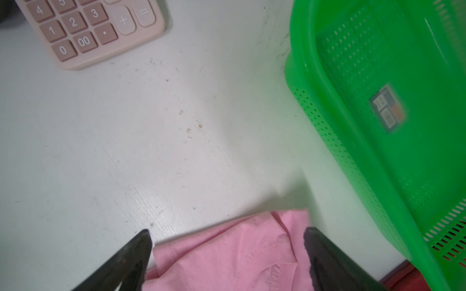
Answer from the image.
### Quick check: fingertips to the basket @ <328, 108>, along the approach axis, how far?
55 millimetres

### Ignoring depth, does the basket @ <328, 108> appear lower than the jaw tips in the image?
No

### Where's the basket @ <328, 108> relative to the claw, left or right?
Right

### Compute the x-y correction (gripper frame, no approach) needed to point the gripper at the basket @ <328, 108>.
71 millimetres right, 56 millimetres up

